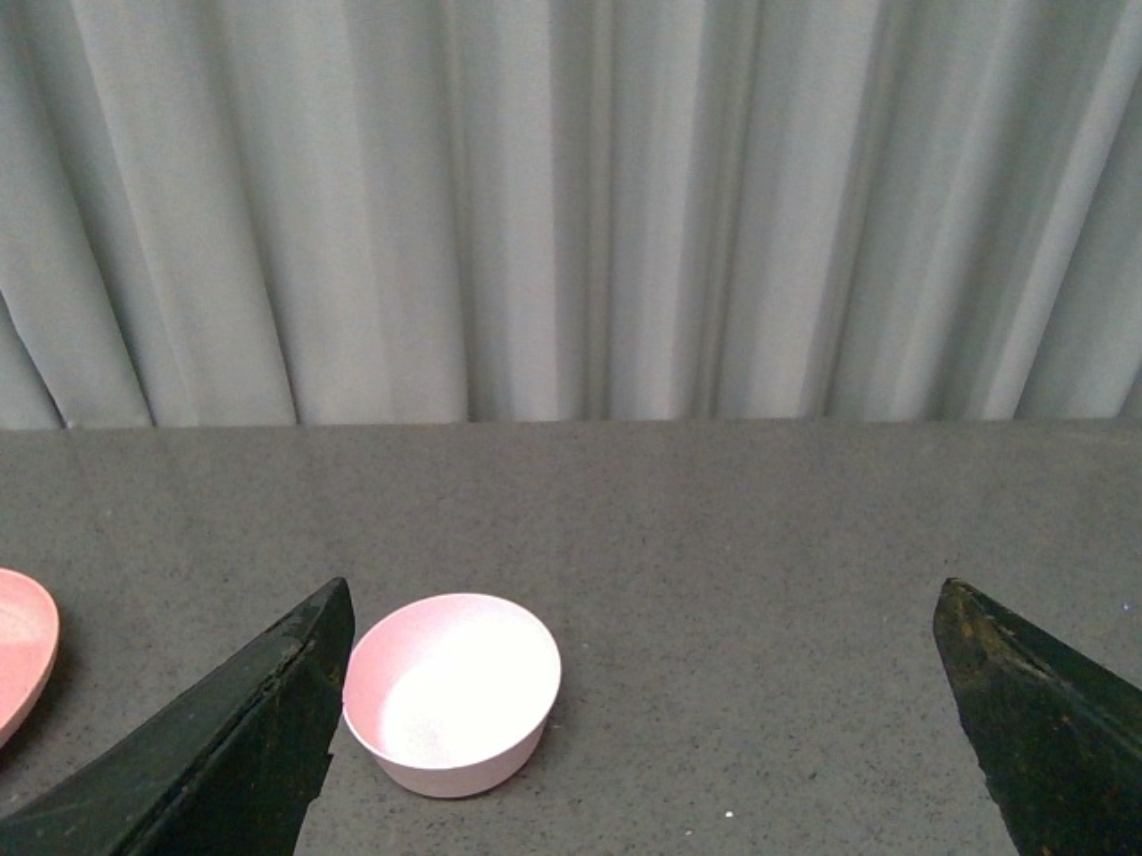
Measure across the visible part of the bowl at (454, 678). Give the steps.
True size ~ 12.3 cm
Edges: (451, 594), (451, 796)
Size in the image = 796 - 594 = 202 px
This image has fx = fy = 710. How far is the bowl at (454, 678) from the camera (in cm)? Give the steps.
Distance from the camera = focal length * true size / size in the image = 710 * 12.3 / 202 = 43.2 cm
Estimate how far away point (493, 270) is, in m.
0.674
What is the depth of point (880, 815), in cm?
37.2
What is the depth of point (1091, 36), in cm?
58.8
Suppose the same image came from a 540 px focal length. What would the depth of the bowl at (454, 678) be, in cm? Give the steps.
Distance from the camera = focal length * true size / size in the image = 540 * 12.3 / 202 = 32.9 cm
